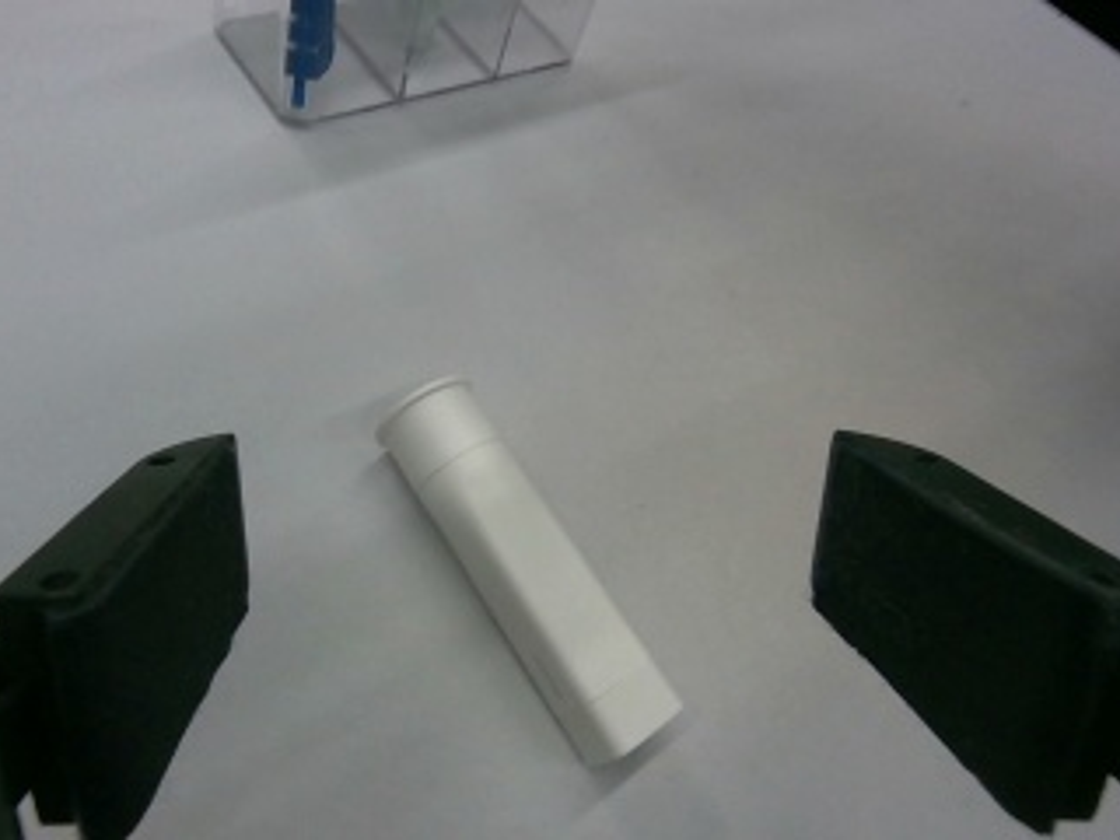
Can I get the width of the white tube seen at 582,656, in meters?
It's about 0.022 m across.
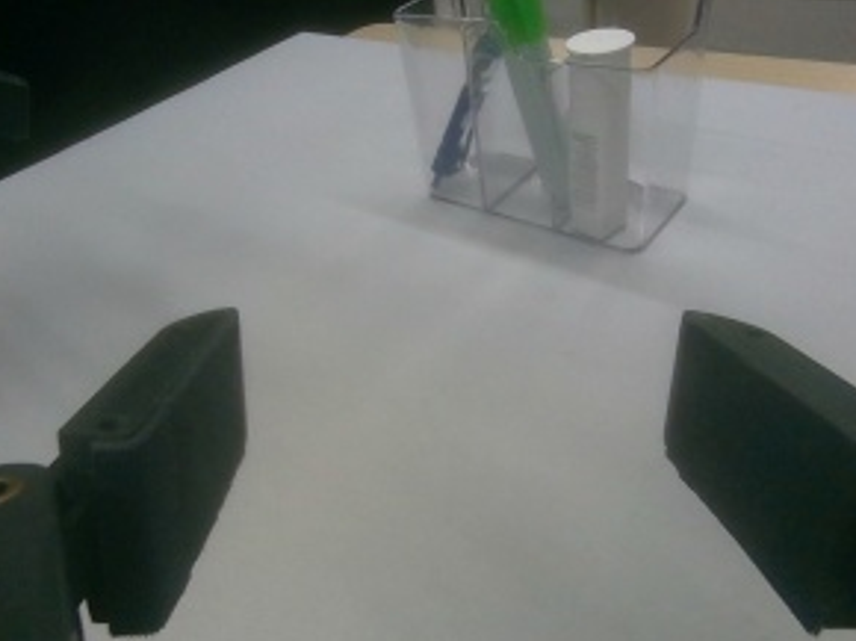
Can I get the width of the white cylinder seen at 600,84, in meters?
It's about 0.025 m across.
